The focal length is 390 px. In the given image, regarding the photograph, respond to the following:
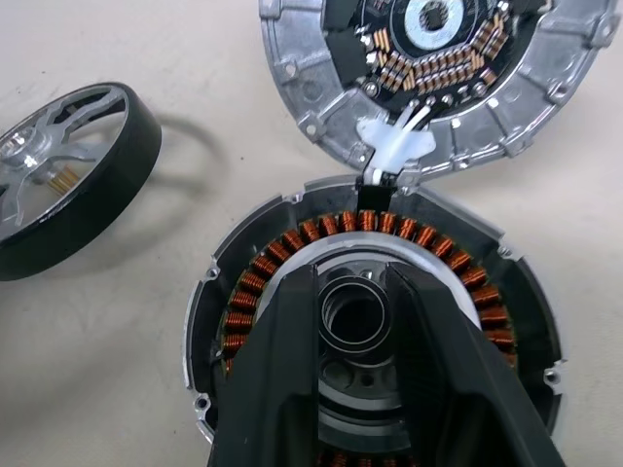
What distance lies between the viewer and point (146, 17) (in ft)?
0.719

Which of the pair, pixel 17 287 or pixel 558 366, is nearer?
pixel 558 366

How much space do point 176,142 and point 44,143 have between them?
51 mm

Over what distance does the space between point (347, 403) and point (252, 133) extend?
11.9 cm

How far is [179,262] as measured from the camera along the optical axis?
5.33 inches

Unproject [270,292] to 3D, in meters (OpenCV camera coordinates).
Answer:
(-0.009, 0.016, 0.103)

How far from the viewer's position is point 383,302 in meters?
0.096

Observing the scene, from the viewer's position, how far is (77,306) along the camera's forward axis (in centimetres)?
12.8

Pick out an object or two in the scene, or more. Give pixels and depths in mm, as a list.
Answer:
- grey motor housing (375, 331): 93 mm

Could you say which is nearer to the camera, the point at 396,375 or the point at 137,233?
the point at 396,375

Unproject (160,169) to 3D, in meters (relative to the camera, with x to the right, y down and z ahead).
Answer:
(-0.060, -0.026, 0.159)

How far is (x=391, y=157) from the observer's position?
0.370 feet

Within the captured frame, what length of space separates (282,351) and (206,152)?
4.68 inches

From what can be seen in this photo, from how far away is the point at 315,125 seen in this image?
4.28 inches

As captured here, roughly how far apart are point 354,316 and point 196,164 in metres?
0.098

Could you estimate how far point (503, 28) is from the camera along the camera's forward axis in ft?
0.336

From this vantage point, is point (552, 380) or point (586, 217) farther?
point (586, 217)

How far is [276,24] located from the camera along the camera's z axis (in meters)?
0.098
